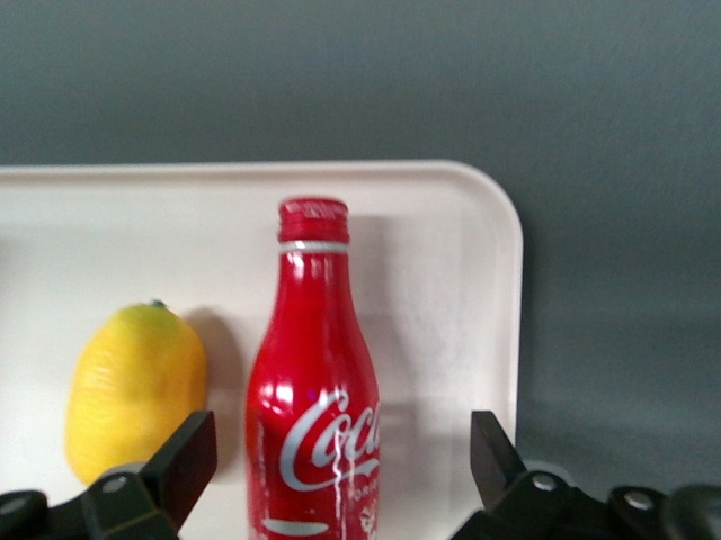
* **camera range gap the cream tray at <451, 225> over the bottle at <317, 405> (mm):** 47
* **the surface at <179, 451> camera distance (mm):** 115
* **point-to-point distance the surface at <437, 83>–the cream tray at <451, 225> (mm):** 68
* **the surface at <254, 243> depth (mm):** 207
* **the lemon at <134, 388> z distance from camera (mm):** 157
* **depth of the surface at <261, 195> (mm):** 208
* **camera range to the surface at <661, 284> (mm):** 181
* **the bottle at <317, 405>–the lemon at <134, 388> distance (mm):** 68
